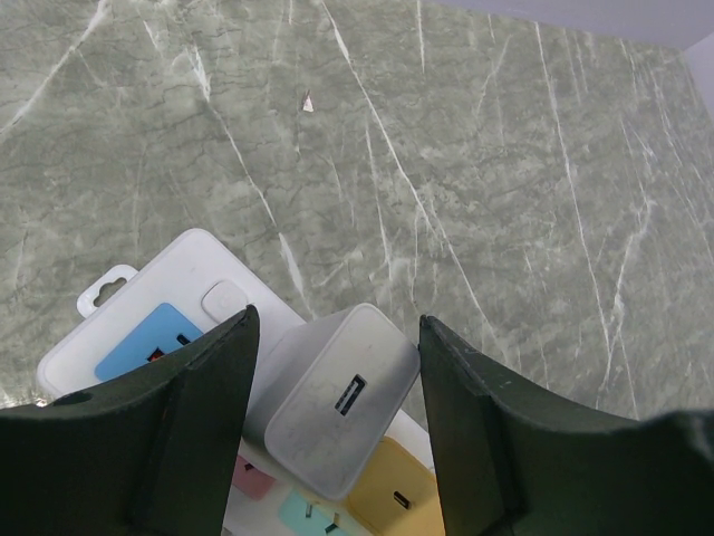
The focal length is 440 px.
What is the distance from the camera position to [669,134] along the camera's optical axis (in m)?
0.495

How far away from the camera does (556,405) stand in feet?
0.247

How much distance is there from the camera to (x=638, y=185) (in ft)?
1.404

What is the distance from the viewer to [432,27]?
0.332 m

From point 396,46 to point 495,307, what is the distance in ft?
0.637

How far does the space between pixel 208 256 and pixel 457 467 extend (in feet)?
0.415

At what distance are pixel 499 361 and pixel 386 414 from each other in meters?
0.165

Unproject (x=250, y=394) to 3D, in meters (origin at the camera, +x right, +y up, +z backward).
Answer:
(-0.034, -0.040, -0.141)

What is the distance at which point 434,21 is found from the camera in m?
0.335

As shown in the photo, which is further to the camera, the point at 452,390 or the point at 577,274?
the point at 577,274

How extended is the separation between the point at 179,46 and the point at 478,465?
0.788 ft

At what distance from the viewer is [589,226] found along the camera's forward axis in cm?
36.7

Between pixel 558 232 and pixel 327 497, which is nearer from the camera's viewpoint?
pixel 327 497

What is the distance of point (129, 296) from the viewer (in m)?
0.160

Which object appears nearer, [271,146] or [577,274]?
[271,146]

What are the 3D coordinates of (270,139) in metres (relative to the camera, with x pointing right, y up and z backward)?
(-0.046, 0.072, -0.238)

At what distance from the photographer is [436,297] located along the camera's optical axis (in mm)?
265
